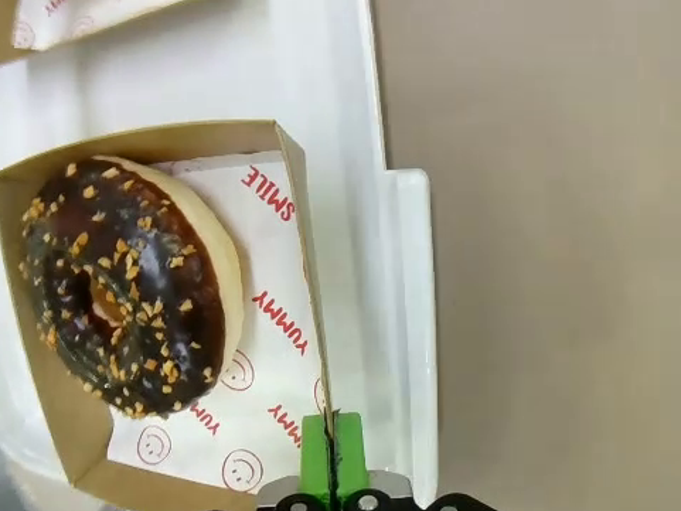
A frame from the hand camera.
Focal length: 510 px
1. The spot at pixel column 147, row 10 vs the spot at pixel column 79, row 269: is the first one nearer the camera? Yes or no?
no
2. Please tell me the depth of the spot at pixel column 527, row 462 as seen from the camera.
about 22.7 centimeters
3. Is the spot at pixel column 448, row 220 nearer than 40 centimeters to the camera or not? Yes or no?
yes
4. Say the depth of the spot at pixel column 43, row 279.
about 16.7 centimeters
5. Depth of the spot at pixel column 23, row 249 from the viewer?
about 17.2 centimeters
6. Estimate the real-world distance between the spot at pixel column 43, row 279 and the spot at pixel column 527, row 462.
about 23.1 centimeters
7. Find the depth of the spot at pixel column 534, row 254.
about 20.3 centimeters
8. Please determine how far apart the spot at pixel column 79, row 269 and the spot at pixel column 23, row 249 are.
about 3.3 centimeters
